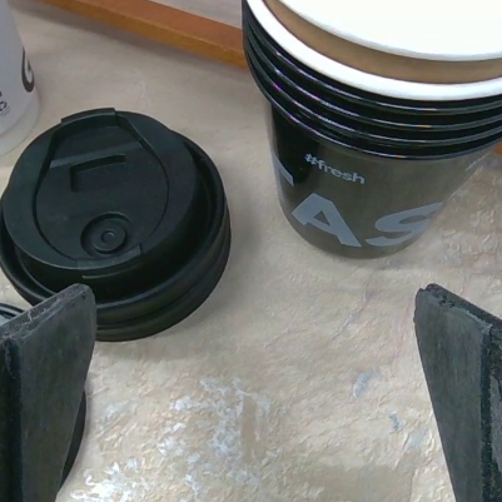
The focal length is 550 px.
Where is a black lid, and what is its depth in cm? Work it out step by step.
Position in the image: (112, 212)
Edges: (14, 169), (218, 279)
Apparent size = √((218 − 14)² + (279 − 169)²) = 232 px
True size ≈ 8.6 cm
Depth = focal length × true size / apparent size = 550 × 8.6 / 232 = 20.4 cm
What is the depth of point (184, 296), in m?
0.200
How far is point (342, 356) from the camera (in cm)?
20.7
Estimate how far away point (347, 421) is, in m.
0.196
